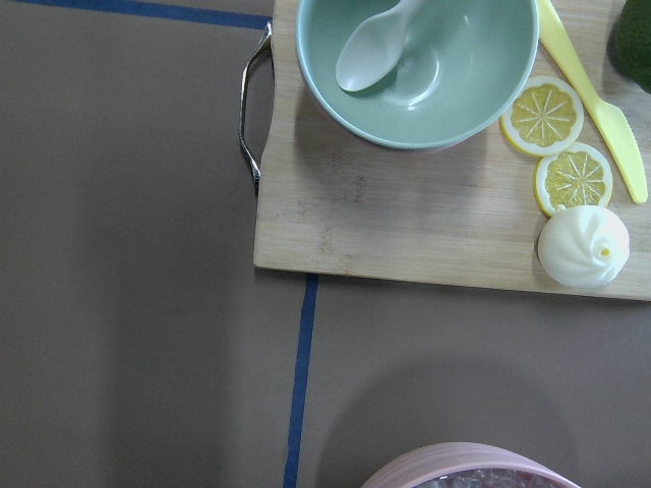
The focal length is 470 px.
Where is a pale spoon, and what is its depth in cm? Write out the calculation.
Position in the image: (381, 46)
Opposite edges: (355, 28), (402, 53)
Size in pixels = √((402 - 355)² + (53 - 28)²) = 53 px
Real size ≈ 3.3 cm
Depth = focal length · real size / size in pixels = 470 · 3.3 / 53 = 29.3 cm
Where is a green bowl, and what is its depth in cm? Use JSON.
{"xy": [487, 93], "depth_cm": 28.3}
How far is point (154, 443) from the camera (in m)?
0.345
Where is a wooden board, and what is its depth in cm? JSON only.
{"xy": [407, 225], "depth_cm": 34.0}
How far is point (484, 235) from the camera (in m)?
0.343
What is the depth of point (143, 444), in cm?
34.5
